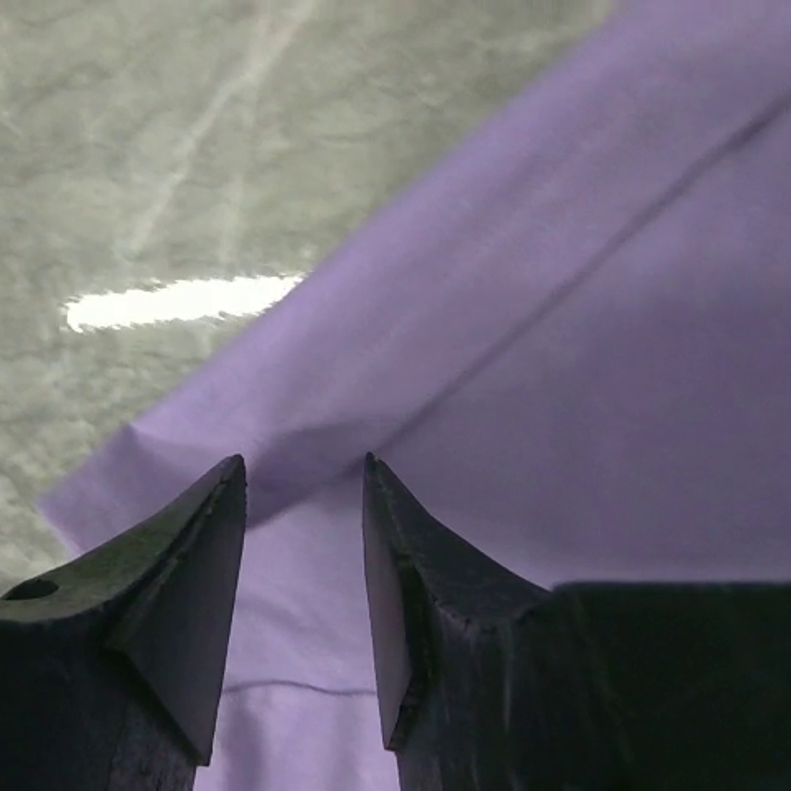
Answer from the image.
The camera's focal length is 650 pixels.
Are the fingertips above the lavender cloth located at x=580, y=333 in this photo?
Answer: no
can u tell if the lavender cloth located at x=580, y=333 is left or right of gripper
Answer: right
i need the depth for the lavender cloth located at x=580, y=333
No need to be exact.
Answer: 6 in
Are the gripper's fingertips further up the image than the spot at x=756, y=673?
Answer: yes
